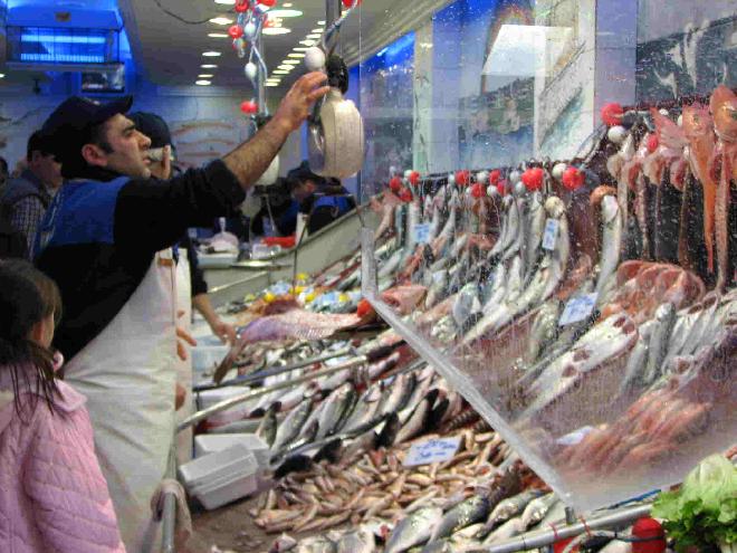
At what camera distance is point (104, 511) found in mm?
2234

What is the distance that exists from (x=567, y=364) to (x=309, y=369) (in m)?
2.92

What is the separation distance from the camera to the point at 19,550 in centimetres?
218

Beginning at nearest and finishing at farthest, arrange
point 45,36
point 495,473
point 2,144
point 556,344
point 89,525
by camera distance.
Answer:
point 89,525
point 556,344
point 495,473
point 45,36
point 2,144

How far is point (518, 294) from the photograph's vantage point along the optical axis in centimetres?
295

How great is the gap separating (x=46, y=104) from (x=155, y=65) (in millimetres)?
4551

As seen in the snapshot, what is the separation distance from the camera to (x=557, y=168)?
110 inches

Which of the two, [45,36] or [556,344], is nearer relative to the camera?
[556,344]

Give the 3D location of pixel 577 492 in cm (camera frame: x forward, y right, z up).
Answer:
(236, 46, -48)

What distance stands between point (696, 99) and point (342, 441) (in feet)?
7.78

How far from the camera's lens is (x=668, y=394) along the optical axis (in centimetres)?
235

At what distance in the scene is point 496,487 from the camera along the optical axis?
326 centimetres

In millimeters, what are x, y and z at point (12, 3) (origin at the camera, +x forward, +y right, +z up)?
(14344, -4789, 3669)

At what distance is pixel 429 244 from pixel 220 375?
151cm

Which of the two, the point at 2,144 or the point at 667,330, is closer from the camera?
the point at 667,330

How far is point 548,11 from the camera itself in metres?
2.79

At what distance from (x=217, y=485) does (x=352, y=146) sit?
1.54m

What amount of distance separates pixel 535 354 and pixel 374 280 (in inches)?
72.6

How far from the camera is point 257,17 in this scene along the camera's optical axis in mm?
6234

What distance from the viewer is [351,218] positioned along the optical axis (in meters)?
8.49

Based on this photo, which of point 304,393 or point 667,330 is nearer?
point 667,330

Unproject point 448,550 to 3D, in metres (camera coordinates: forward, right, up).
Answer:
(2.88, 0.22, -0.74)

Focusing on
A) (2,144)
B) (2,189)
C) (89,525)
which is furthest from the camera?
(2,144)
